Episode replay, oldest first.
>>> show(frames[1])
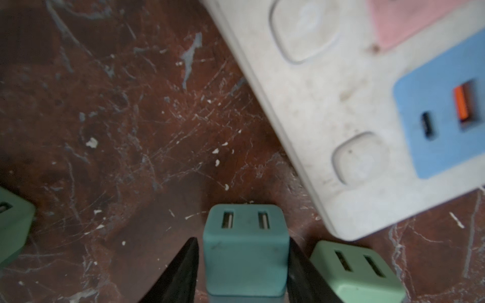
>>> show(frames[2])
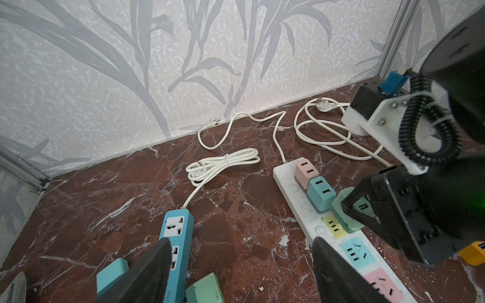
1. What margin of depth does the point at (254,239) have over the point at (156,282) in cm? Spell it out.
Twenty-three centimetres.
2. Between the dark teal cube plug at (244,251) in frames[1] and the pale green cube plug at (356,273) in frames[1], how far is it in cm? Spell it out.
Six centimetres.
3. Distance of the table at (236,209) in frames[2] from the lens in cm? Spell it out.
Thirty-five centimetres.
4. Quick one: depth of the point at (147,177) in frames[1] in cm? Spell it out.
Nine centimetres.
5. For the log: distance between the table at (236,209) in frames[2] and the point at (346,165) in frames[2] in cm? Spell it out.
Twenty-seven centimetres.
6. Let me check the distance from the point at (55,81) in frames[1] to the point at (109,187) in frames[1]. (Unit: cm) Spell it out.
Five centimetres.
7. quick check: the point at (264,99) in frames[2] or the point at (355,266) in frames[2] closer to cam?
The point at (355,266) in frames[2].
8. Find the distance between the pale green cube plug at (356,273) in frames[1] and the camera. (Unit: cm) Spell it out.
Nine centimetres.
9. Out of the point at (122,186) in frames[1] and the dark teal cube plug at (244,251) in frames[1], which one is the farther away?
The point at (122,186) in frames[1].
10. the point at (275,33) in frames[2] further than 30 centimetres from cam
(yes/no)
Yes.
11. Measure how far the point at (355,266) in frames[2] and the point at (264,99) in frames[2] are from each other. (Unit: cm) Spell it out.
Forty-eight centimetres.
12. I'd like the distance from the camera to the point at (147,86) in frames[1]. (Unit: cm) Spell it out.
Eight centimetres.
